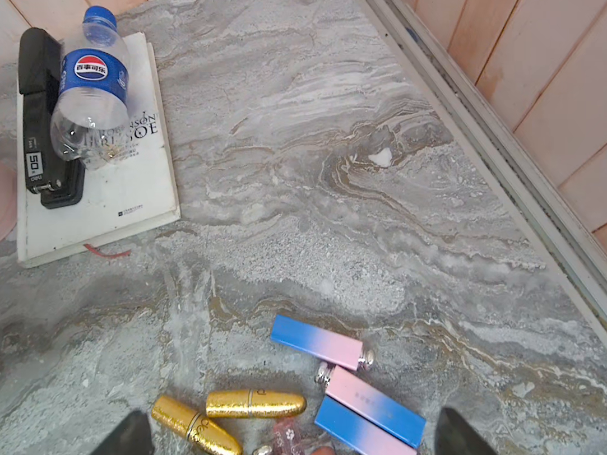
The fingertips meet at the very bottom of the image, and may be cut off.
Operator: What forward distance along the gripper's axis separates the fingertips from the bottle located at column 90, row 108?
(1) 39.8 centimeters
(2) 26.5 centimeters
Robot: 2
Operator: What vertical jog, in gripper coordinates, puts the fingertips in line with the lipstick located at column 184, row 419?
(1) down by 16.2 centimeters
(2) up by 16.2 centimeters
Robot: 1
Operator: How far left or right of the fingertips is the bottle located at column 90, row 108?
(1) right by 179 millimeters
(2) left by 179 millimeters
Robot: 2
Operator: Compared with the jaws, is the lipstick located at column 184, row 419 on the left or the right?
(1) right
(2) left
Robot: 2
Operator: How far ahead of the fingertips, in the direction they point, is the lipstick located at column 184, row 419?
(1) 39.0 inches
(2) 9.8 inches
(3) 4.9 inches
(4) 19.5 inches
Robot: 3
